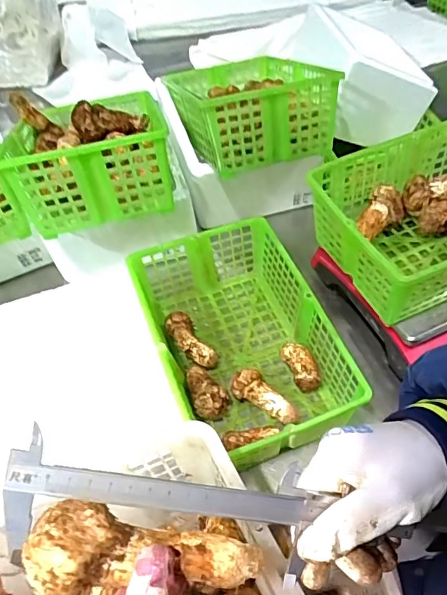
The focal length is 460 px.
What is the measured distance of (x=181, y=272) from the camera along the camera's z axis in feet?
2.407

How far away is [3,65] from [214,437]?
3.351 feet

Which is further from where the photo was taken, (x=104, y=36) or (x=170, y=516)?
(x=104, y=36)

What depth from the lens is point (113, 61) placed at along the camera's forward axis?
1166 millimetres

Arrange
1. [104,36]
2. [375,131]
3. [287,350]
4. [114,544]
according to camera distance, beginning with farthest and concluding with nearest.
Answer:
[104,36] → [375,131] → [287,350] → [114,544]

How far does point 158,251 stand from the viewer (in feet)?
2.280

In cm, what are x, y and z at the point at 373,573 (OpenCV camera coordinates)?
(8.6, 16.0, 23.6)

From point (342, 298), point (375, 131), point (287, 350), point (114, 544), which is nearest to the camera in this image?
point (114, 544)

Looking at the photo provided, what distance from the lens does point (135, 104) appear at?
88.9 centimetres

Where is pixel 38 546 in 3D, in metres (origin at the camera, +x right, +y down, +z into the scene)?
(-0.086, 0.117, 0.207)

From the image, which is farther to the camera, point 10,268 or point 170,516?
point 10,268

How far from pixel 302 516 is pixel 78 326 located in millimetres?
492

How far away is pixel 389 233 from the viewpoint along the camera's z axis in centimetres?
66.3

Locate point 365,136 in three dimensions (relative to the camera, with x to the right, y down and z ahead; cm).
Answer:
(24.8, -26.6, 84.0)

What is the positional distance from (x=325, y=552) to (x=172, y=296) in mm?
554

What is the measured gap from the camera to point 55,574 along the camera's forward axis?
0.204 m

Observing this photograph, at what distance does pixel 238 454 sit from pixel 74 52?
1.019 m

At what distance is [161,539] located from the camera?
9.27 inches

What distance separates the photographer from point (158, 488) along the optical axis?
0.234 m

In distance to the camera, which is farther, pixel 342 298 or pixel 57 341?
pixel 342 298

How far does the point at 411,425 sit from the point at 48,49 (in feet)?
3.665

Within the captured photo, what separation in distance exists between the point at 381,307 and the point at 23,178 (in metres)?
0.456

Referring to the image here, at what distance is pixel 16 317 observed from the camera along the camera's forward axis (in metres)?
0.670
